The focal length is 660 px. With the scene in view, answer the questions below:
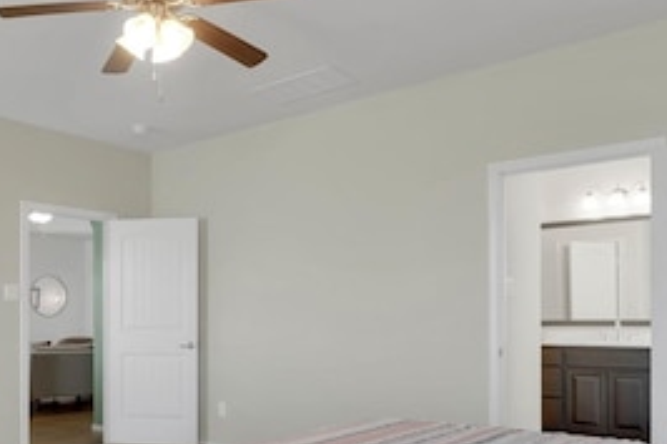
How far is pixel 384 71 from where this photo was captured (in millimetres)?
4450

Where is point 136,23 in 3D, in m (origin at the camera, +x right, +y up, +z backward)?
(-0.80, 0.78, -2.66)

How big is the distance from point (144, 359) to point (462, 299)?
2670 mm

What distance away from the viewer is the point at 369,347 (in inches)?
185

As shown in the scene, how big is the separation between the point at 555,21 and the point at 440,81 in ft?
2.93

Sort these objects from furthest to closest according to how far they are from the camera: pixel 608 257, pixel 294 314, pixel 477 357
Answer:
pixel 608 257 > pixel 294 314 > pixel 477 357

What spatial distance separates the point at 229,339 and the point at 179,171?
1.60 metres

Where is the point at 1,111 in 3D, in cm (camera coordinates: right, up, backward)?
(-245, 82, -462)

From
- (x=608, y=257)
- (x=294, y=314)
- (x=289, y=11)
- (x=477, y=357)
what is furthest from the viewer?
(x=608, y=257)

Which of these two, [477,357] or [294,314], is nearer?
[477,357]

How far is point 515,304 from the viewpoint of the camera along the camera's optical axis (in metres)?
4.82

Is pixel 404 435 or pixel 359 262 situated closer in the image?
pixel 404 435

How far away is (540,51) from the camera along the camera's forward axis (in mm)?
4342

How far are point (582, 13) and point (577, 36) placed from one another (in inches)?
11.9

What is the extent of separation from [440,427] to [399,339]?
5.83 feet

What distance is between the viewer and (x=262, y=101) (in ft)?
15.9

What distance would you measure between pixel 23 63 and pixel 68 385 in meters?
4.71

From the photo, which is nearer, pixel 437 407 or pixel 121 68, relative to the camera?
pixel 121 68

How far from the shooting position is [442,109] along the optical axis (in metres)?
4.65

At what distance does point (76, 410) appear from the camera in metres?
7.24

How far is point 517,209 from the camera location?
5000 mm

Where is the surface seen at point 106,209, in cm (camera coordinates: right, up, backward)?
(-198, 11, -551)

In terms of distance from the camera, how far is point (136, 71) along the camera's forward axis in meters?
4.16
